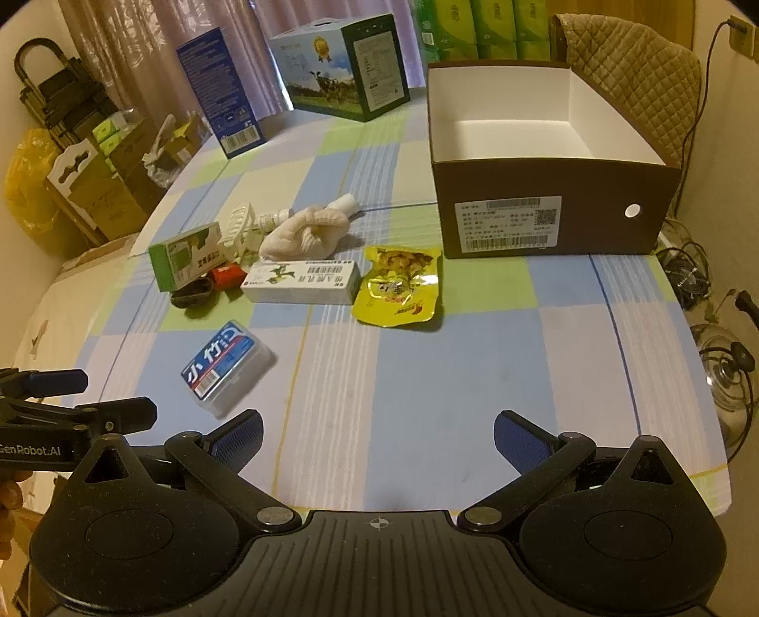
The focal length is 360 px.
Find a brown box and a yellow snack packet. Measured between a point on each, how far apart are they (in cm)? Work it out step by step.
Brown box: pixel (541, 168), depth ≈ 25.8 cm
Yellow snack packet: pixel (399, 292), depth ≈ 34.0 cm
Offset across the image ≈ 15.6 cm
Depth offset = 34.0 − 25.8 = 8.2 cm
Straight-line distance = √(offset across the image² + depth offset²) = √(15.6² + 8.2²) = 17.6 cm
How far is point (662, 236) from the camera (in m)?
0.639
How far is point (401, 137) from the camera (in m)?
0.541
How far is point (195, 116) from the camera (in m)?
1.047
